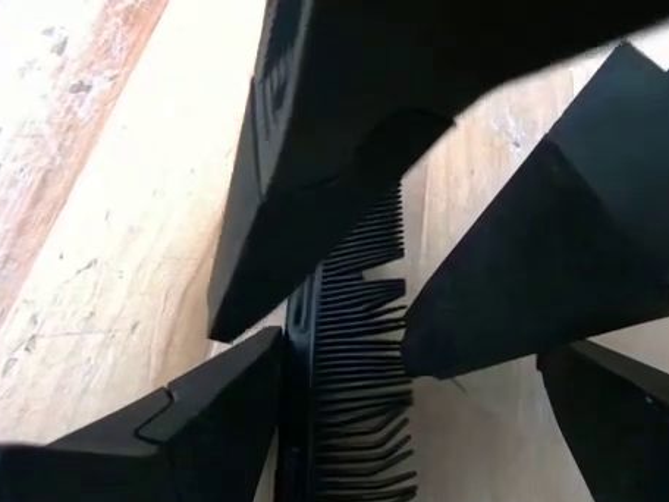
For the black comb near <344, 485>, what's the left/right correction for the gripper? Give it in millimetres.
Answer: Left: 15 millimetres
